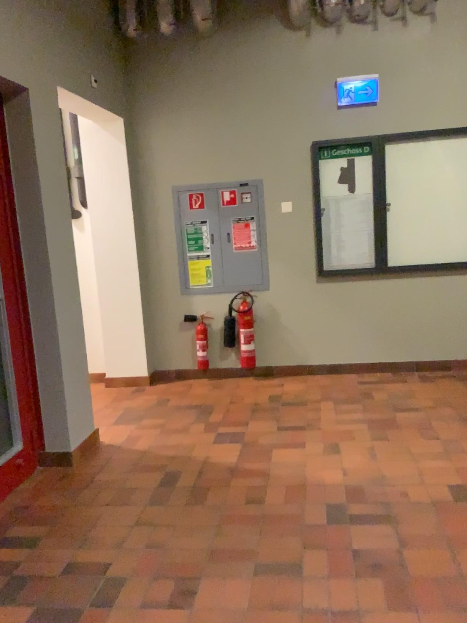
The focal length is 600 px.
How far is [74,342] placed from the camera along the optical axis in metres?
3.79

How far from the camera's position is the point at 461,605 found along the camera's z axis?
2124mm

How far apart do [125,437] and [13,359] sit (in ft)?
3.15

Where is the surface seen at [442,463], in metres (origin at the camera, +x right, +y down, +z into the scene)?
(1.15, 0.83, 3.28)

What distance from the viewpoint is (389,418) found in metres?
4.05

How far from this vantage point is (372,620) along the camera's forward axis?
2.07 m

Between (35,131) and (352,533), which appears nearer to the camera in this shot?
(352,533)

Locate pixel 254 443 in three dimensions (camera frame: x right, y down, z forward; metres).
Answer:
(0.13, 0.83, 3.77)

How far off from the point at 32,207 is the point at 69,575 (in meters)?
1.98

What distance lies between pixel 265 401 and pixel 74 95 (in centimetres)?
260

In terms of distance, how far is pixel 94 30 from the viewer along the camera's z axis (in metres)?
4.40

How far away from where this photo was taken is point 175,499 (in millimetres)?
3069

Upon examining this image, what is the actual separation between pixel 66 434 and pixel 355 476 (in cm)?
177

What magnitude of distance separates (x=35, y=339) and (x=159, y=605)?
6.06ft

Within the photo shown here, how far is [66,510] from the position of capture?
9.90ft

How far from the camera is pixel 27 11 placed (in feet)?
10.8

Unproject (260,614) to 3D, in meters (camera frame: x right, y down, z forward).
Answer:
(0.09, 1.08, 2.14)

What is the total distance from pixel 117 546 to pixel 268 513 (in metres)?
0.72

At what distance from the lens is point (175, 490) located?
317 cm
